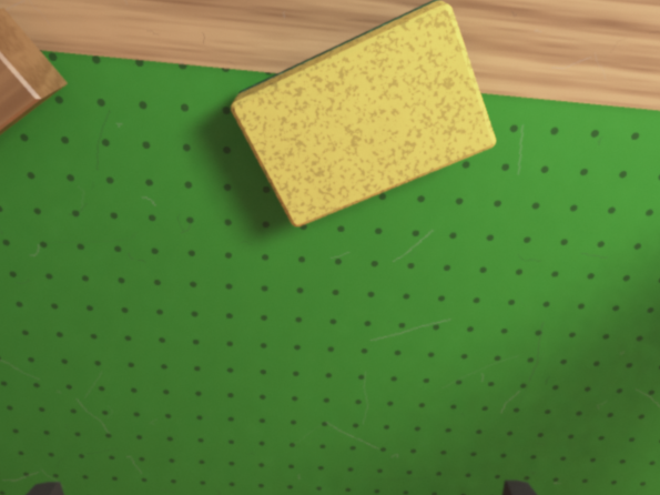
Q: Is the gap between the camera and the sponge at x=366, y=114 smaller than 60 centimeters? Return a boolean.
A: true
Q: Is the gap between the camera and point x=163, y=110 smaller than 20 centimeters? Return a boolean.
A: false
Q: Is the gap between the camera and point x=151, y=392 smaller than 90 centimeters? Return a boolean.
A: true
Q: Is the gap between the camera and point x=283, y=389 smaller than 20 centimeters? Return a boolean.
A: false
Q: Is the gap between the camera and point x=428, y=313 smaller than 50 centimeters? Return a boolean.
A: true
Q: Is the gap between the camera and point x=659, y=314 smaller than 55 centimeters? Return a boolean.
A: true
